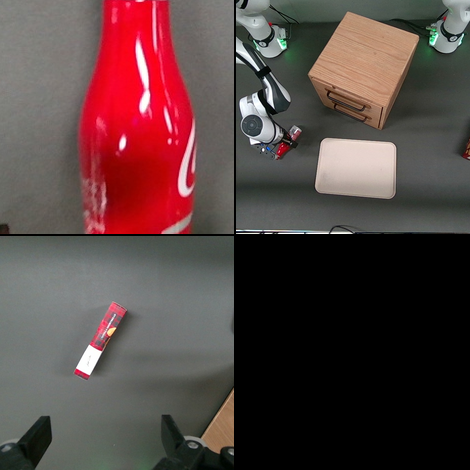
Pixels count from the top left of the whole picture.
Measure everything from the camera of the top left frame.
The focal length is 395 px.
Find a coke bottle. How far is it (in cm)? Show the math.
Pixel: (137, 188)
Edge pixels: (79, 141), (195, 141)
Apparent span = 195 - 79 = 116 px
Actual span ~ 4.7 cm
Depth = focal length * actual span / apparent span = 395 * 4.7 / 116 = 16.0 cm
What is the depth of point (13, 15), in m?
0.18
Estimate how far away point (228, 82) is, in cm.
20.1
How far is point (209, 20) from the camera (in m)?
0.19
